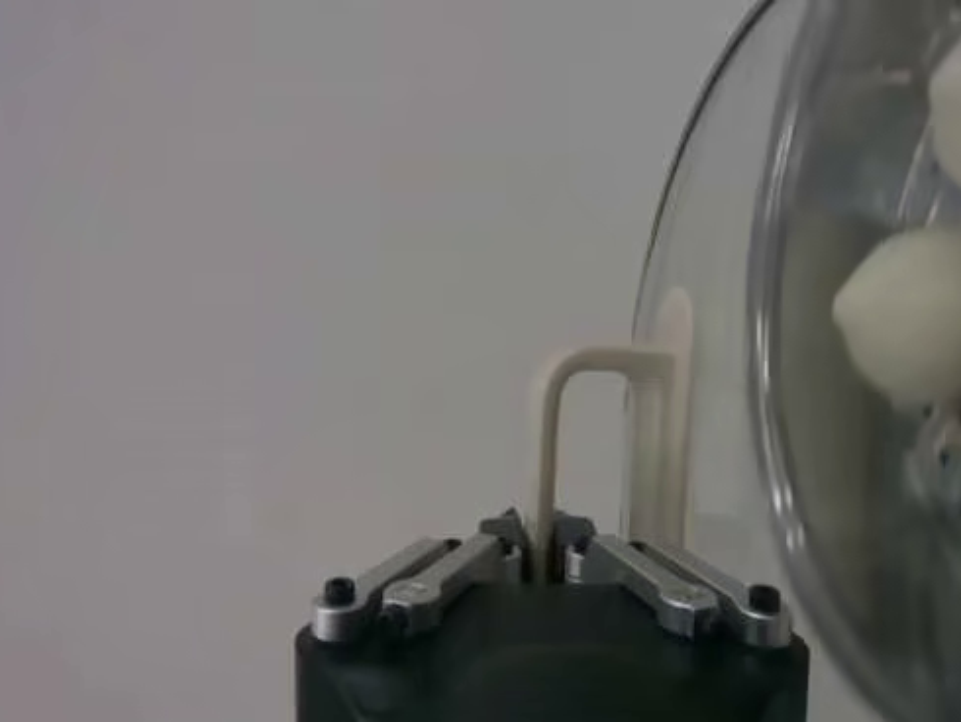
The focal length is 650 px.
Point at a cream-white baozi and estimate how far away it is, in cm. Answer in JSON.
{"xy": [926, 297], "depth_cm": 25.0}
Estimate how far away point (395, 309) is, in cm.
54.2
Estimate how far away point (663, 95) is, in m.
0.516
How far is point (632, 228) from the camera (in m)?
0.529
